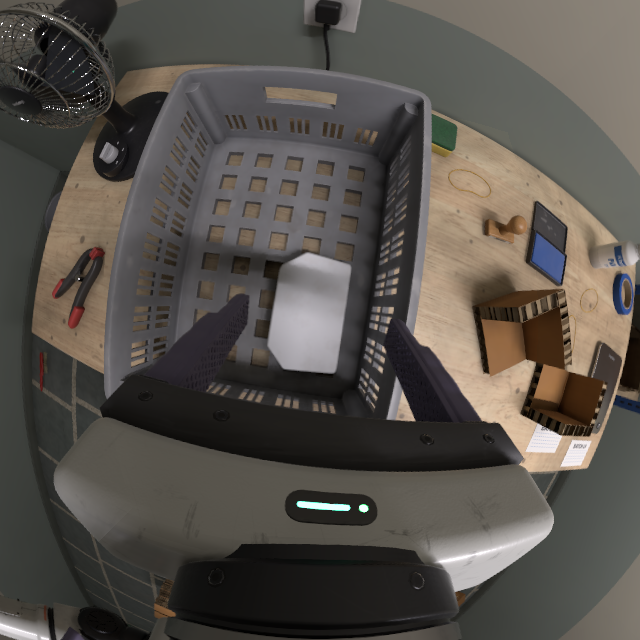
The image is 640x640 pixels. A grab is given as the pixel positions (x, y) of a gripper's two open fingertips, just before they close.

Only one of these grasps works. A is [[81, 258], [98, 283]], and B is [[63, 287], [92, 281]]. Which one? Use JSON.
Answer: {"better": "A", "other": "too_narrow"}

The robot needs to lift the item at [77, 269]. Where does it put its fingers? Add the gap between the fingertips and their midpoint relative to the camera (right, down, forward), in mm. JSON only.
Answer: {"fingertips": [[65, 274], [90, 295]], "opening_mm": 90, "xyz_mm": [-450, -65, 373]}

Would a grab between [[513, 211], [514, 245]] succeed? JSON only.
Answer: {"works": true}

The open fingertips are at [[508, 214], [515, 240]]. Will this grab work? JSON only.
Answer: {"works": true}

